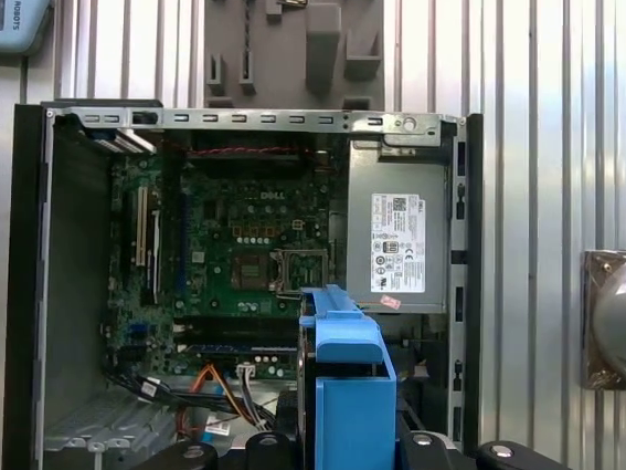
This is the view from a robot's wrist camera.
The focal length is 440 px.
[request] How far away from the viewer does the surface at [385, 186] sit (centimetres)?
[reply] I'd estimate 34.9 cm.
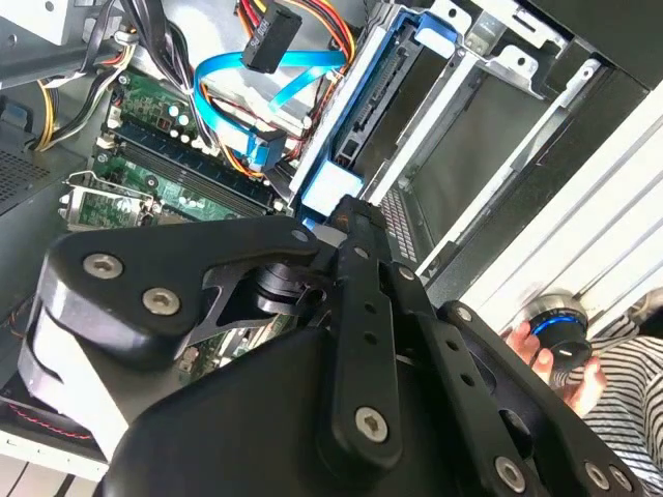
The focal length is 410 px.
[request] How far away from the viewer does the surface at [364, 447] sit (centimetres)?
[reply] I'd estimate 5.9 cm.
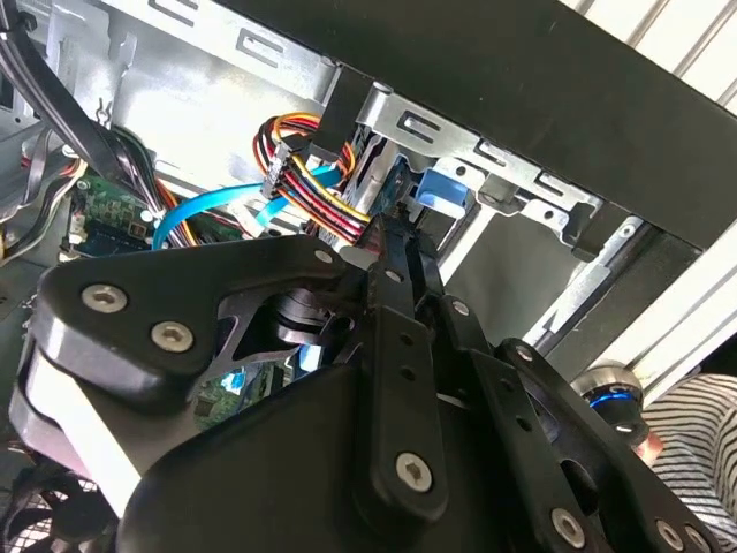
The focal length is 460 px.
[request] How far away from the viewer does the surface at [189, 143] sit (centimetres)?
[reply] I'd estimate 29.9 cm.
